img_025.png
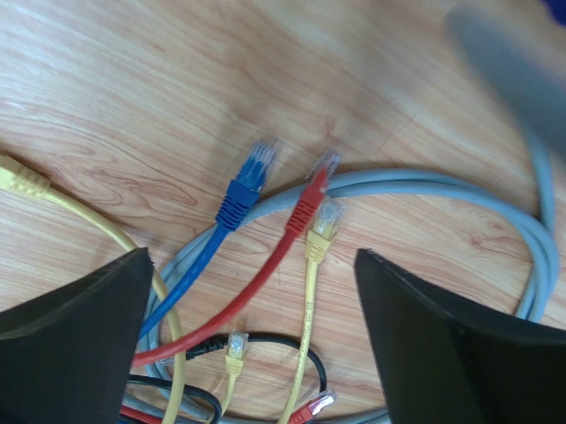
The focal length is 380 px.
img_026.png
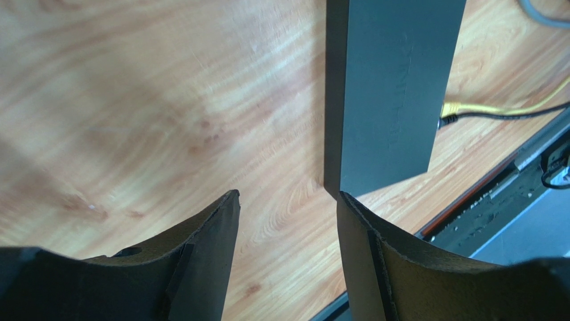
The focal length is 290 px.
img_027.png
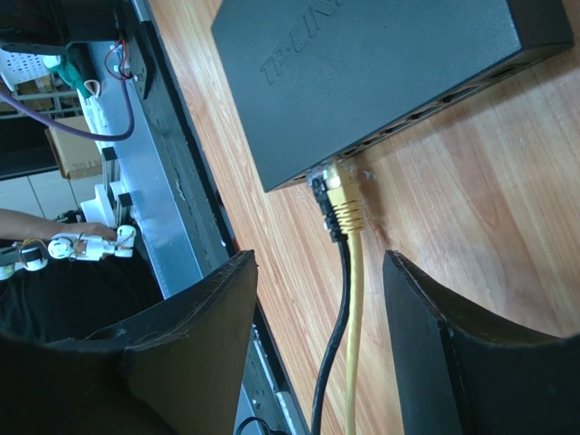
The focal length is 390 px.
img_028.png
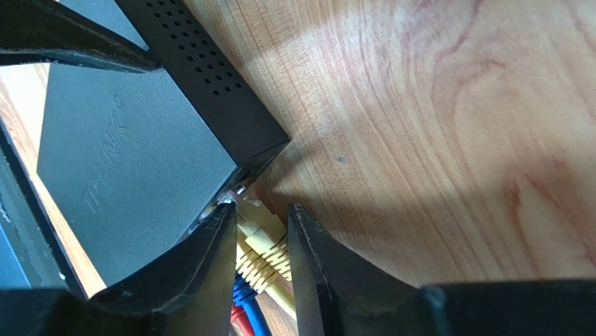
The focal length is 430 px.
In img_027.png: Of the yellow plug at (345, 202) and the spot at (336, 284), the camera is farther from the spot at (336, 284).
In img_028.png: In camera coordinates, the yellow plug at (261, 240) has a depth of 150mm.
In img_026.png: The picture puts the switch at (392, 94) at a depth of 211mm.
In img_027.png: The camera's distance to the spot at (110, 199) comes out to 1079mm.
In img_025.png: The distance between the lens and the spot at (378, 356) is 127mm.
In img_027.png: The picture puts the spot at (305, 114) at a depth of 165mm.
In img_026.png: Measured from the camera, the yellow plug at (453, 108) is 286mm away.
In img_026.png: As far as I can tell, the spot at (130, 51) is 153mm from the camera.
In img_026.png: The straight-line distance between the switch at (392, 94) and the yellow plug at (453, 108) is 117mm.
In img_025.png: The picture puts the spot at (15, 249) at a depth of 198mm.
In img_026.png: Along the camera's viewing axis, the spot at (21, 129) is 148mm out.
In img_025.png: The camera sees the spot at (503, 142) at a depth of 194mm.
